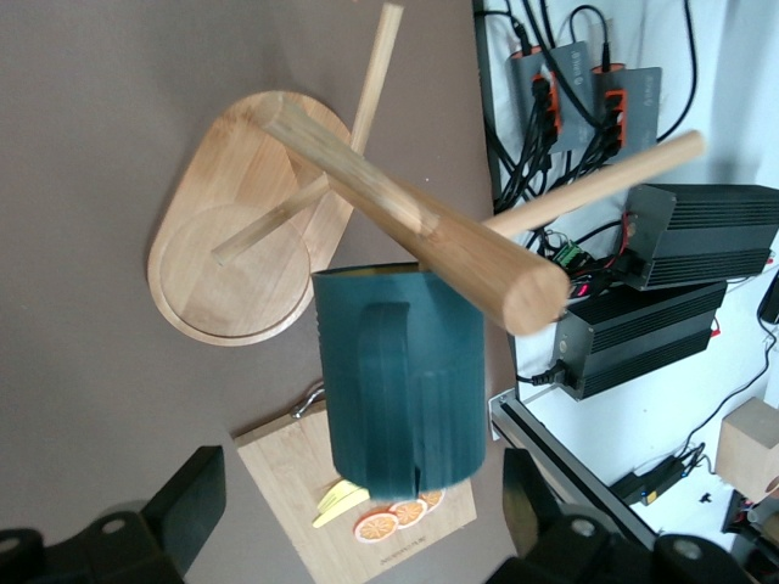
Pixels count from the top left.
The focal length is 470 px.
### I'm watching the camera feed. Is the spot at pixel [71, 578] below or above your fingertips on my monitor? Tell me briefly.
In the photo, the spot at pixel [71, 578] is below the fingertips.

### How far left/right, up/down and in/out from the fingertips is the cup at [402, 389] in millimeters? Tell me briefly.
Estimate: 14 mm right, 23 mm up and 26 mm forward.

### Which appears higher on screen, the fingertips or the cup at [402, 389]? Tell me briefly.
In the picture, the cup at [402, 389] appears higher than the fingertips.

